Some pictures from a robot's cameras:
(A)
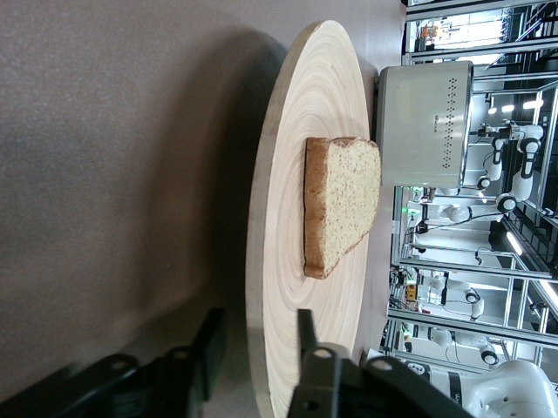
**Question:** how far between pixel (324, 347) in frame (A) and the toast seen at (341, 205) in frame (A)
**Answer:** 182 millimeters

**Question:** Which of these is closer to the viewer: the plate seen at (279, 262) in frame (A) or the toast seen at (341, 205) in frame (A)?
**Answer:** the plate

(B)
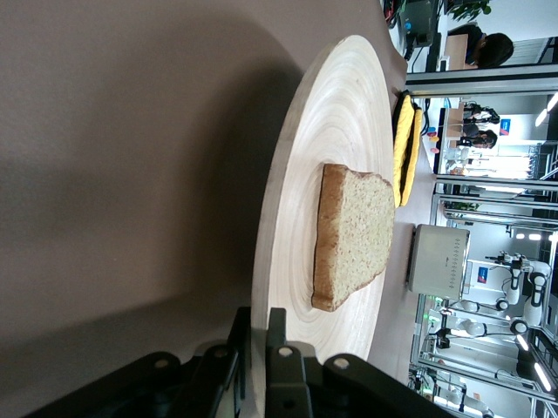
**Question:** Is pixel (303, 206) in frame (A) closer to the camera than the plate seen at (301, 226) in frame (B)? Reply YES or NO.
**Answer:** NO

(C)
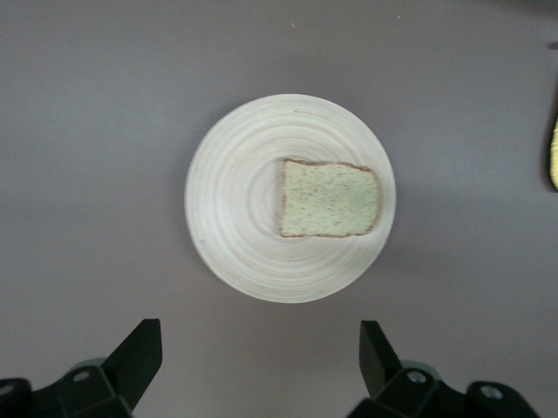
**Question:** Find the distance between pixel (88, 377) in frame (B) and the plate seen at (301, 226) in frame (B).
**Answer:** 131 millimeters

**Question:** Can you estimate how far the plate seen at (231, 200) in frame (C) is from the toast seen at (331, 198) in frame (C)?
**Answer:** 148 millimeters

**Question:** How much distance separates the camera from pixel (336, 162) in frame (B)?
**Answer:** 243 millimeters

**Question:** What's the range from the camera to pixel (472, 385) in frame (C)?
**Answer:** 101 millimeters

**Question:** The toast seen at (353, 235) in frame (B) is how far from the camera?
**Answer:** 241 millimeters

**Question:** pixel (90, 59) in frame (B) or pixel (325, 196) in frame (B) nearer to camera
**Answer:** pixel (90, 59) in frame (B)

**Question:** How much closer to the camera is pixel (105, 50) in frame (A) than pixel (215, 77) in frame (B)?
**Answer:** 83 millimeters

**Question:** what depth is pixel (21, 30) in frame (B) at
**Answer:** 112 millimeters

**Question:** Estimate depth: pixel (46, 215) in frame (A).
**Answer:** 100 millimeters

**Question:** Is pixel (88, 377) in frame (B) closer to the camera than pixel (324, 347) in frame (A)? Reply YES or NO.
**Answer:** NO

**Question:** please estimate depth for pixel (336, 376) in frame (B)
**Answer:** 105 millimeters

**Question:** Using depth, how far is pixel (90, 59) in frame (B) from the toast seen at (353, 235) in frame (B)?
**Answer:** 184 millimeters

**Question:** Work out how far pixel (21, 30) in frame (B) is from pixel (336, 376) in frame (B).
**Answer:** 152 millimeters

